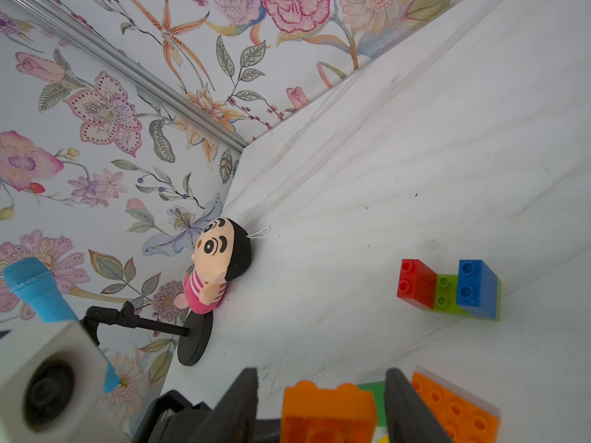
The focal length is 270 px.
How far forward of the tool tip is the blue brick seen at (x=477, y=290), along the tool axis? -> 87 millimeters
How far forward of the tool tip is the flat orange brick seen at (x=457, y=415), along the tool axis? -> 59 millimeters
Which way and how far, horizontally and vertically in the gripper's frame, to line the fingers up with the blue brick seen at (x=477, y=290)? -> Right by 105 millimeters, down by 27 millimeters
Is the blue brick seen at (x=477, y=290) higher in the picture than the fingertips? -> Yes
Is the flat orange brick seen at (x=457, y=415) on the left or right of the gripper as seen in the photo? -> Right
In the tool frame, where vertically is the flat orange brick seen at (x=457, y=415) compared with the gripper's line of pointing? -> Down by 109 millimeters
